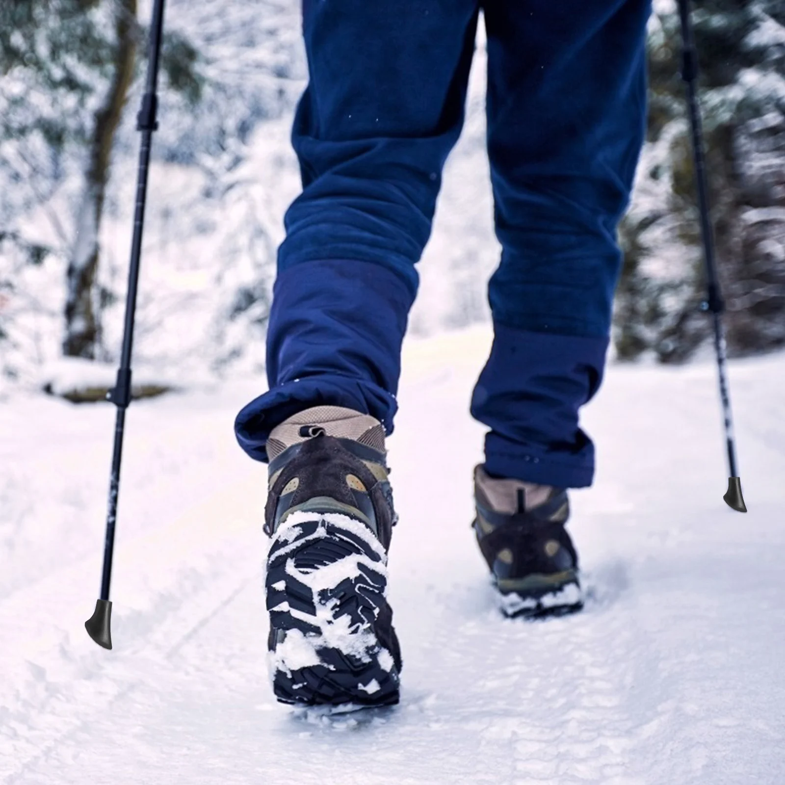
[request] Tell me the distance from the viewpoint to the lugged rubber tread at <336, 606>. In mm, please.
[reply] Depth: 1065 millimeters.
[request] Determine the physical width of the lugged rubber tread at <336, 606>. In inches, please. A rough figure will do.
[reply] I'd say 4 inches.
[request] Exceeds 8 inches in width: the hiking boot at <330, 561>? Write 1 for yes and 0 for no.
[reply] 0
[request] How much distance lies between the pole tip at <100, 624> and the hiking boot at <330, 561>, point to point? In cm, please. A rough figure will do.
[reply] 32 centimeters
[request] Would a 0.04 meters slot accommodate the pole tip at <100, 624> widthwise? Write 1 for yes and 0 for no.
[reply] 1
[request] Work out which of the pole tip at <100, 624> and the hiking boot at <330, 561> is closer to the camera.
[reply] Closer: the hiking boot
